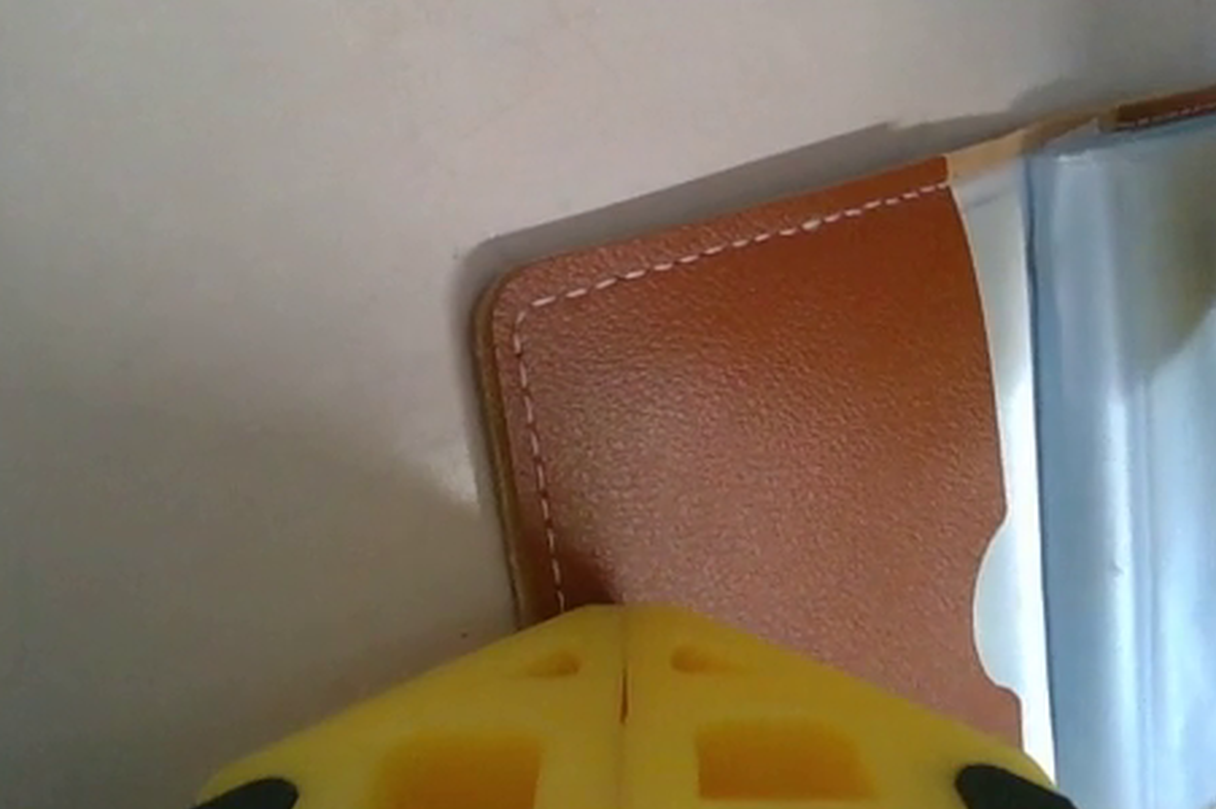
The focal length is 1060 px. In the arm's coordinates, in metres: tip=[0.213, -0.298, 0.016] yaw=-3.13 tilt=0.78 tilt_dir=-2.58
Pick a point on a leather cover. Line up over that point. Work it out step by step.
Leather cover: pixel (742, 403)
Spot straight below the gripper: (593, 643)
Error right in the picture ≈ 0.014 m
Error up in the picture ≈ 0.022 m
Picture right, in the arm's axes = (cos(yaw), sin(yaw)) = (cos(-3.13), sin(-3.13)) = (-1.000, -0.012)
Picture up, in the arm's axes = (-sin(yaw), cos(yaw)) = (0.012, -1.000)
Move = error right × picture right + error up × picture up = 0.014 × (-1.000, -0.012) + 0.022 × (0.012, -1.000) = (-0.014, -0.022) m
New position = tip + move = (0.213, -0.298) + (-0.014, -0.022) = (0.199, -0.320) m
Length of the move = √((-0.014)² + (-0.022)²) = 0.026 m
Lined up before the move (within 0.02 m)? 0.026 ≥ 0.02, so no
